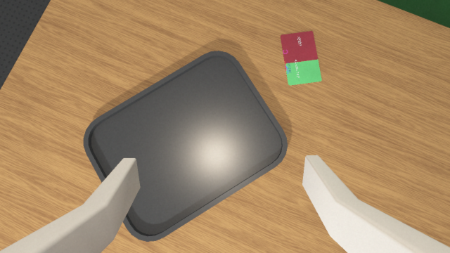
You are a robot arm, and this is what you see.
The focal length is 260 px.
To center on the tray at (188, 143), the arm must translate left.
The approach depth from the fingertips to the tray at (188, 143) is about 279 mm.
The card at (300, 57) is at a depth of 422 mm.
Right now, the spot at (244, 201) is 306 mm from the gripper tips.
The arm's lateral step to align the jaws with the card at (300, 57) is 130 mm to the right.
